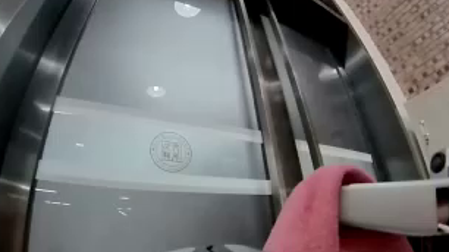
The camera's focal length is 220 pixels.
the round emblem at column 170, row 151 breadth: 124 millimetres
